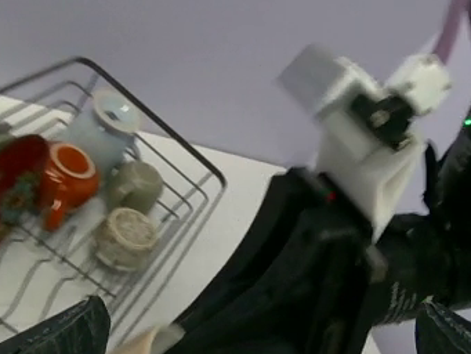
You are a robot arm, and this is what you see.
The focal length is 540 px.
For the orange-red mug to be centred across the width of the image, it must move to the right.
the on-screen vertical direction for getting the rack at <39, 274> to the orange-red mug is up
